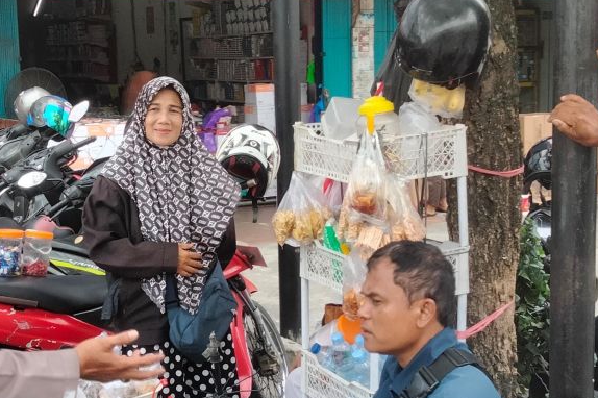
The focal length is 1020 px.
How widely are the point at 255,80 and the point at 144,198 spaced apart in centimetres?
861

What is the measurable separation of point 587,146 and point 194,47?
11.3 meters

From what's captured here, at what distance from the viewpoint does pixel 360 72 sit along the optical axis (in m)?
12.5

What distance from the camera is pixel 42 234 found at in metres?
4.50

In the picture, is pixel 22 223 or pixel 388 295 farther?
pixel 22 223

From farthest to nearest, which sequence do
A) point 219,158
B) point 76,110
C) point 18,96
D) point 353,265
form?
point 18,96, point 76,110, point 219,158, point 353,265

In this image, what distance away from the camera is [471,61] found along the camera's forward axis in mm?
2983

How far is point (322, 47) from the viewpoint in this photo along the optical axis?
40.7 ft

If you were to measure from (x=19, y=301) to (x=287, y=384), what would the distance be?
50.1 inches

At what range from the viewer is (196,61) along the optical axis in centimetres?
1359

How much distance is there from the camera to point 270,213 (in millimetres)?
10991

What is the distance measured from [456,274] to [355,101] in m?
0.72

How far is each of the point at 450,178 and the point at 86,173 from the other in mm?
3395

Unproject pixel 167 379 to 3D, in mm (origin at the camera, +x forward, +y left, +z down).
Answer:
(3888, 500, 689)

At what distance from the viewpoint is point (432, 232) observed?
345 inches

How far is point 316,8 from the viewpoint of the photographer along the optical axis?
1255 cm

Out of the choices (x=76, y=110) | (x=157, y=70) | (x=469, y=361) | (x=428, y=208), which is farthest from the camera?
(x=157, y=70)

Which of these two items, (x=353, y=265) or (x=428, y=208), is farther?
(x=428, y=208)

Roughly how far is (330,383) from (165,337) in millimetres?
781

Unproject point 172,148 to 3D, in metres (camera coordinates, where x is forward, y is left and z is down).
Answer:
(3.82, 0.47, -0.19)

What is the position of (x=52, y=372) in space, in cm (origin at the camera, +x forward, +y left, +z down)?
(210, 50, 36)

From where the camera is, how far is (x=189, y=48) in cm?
1379

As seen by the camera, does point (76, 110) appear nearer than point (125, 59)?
Yes
